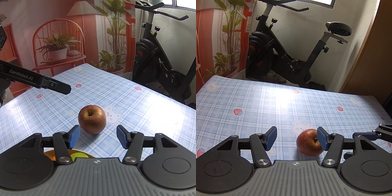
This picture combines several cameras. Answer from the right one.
- Now find how far pixel [272, 137] is from the exercise bike located at [280, 65]. In cm, please. Reply in plain English.
- They're about 101.8 cm apart.
- Now find how far the desk located at [253, 105] is from pixel [276, 84]. In cm, please. Reply in plain English.
- They're about 15.3 cm apart.
- Now find how far pixel [258, 97] is from pixel [281, 114]. In cm, please. Reply in plain English.
- They're about 10.0 cm apart.
- Now find how far pixel [384, 129] is from pixel [242, 18]. In cm, please. Reply in plain English.
- They're about 104.9 cm apart.
- What's the range from the camera to the exercise bike located at [280, 65], in cm? Reply in plain English.
- Roughly 106.0 cm from the viewpoint.
- How far does the desk located at [253, 105] lie from the point of view of this shot, in cm? Reply in plain English.
- The desk located at [253, 105] sits about 31.9 cm away.
- What is the distance between the camera and pixel [242, 18], in cm? Reply in plain English.
- Looks like 66.0 cm.
- Tell me which of pixel [276, 84] and pixel [272, 137] is more distant from the lens. Reply in plain English.
- Pixel [276, 84], by depth.
